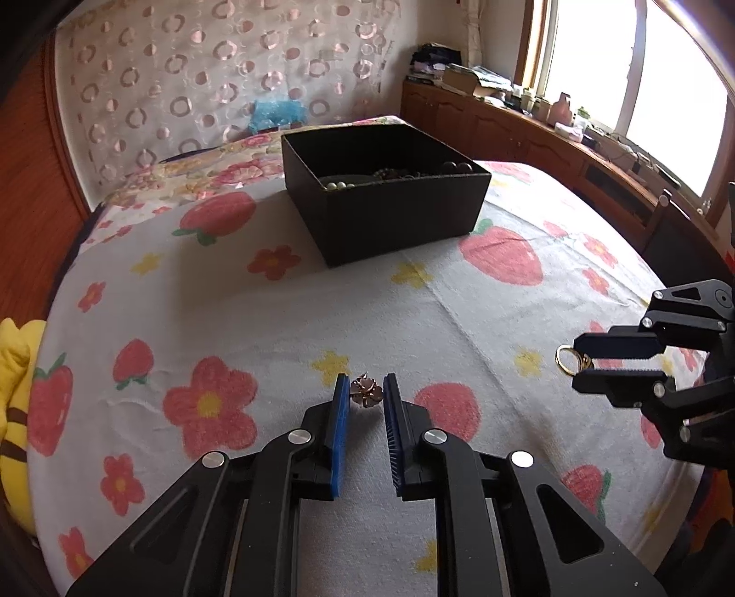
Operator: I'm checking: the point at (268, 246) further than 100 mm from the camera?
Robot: yep
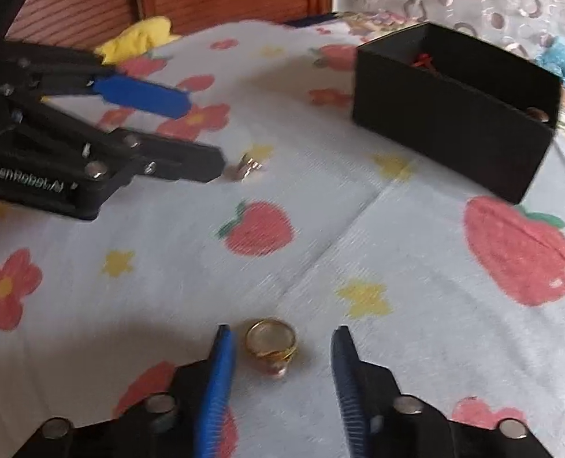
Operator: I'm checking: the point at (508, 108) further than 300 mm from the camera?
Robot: nope
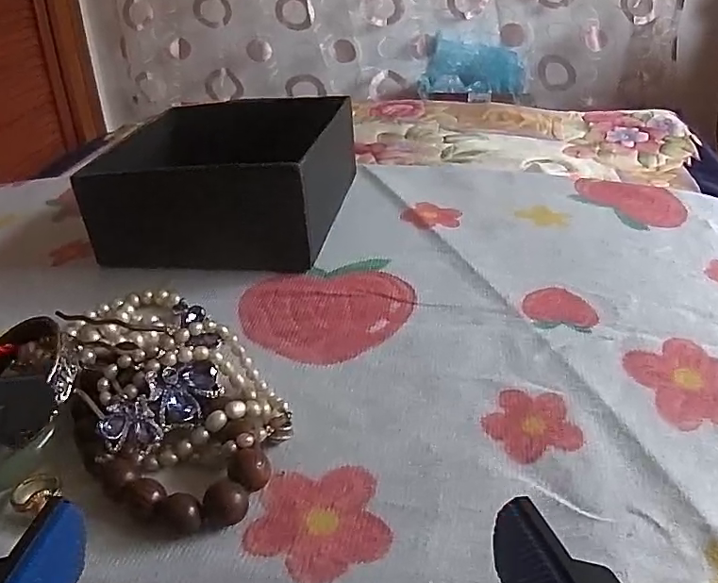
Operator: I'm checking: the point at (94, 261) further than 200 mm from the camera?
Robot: yep
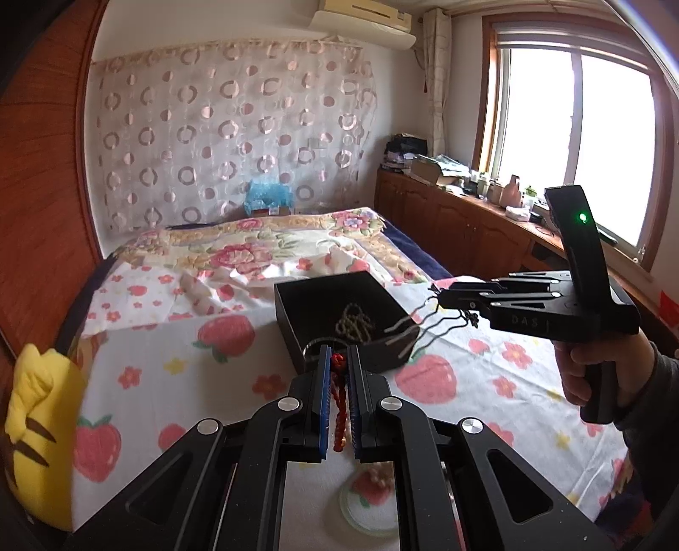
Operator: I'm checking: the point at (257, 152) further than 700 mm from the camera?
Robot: yep
